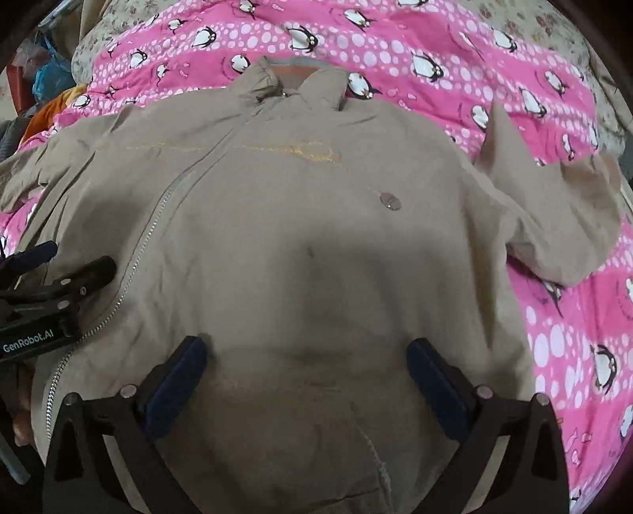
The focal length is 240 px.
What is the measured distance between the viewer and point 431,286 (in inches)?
4.51

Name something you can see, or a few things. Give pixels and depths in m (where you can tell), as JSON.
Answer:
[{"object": "zipper", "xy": [150, 231], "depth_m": 0.131}, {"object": "blanket", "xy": [573, 316]}]

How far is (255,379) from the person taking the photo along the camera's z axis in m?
0.094

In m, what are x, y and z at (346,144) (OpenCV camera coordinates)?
(0.033, -0.102, 0.177)

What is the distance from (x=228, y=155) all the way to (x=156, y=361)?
154 mm

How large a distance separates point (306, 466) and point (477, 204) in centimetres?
16.9

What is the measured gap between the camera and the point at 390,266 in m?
0.120

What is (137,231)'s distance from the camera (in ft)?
0.433

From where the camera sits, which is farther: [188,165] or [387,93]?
[387,93]

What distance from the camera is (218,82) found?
297mm

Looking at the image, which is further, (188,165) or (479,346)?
(188,165)

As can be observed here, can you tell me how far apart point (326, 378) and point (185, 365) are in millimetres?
58

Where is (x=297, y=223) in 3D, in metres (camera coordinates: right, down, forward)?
(-0.005, -0.026, 0.132)

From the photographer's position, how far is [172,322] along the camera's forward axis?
105mm

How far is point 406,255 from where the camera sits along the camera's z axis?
0.406 ft

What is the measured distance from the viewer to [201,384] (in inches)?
3.60

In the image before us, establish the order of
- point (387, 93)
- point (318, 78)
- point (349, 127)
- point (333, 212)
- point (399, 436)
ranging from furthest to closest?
point (387, 93) > point (318, 78) > point (349, 127) > point (333, 212) > point (399, 436)

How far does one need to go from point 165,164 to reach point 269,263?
14.1cm
